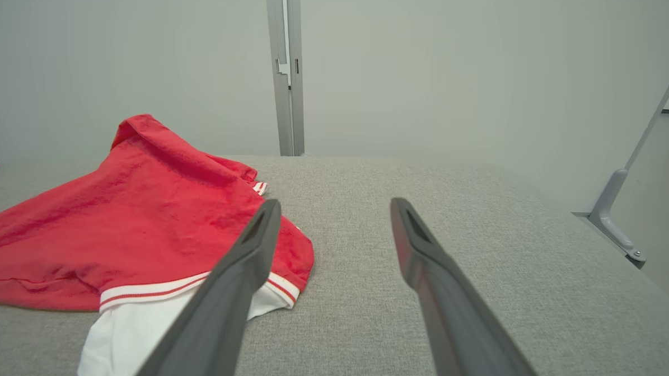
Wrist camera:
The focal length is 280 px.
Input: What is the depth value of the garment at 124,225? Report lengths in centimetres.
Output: 25.7 centimetres or so.
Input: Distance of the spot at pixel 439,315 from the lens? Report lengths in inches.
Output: 2.7 inches.
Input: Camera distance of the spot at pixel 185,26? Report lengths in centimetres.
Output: Its depth is about 54.3 centimetres.
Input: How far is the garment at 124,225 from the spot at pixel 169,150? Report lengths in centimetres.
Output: About 8.6 centimetres.
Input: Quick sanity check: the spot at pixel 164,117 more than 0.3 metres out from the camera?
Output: Yes
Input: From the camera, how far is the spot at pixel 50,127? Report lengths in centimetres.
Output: It's 66.3 centimetres away.
